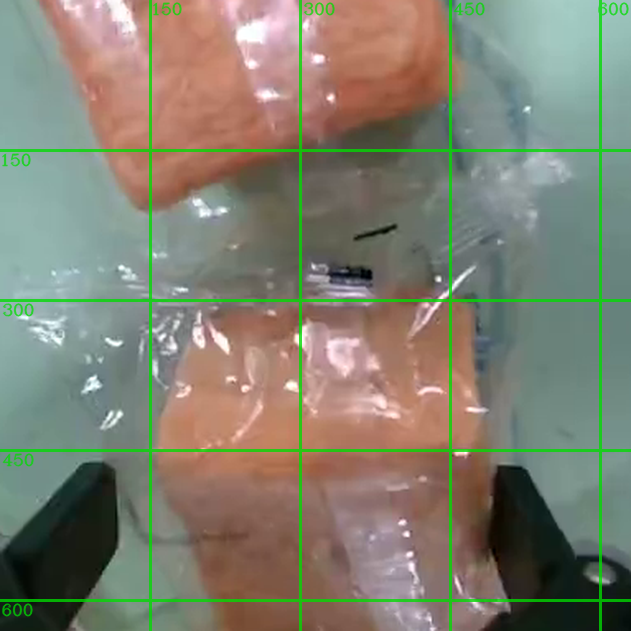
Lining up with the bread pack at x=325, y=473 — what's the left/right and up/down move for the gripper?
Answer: Adjust 0.6 cm right and 1.5 cm up.
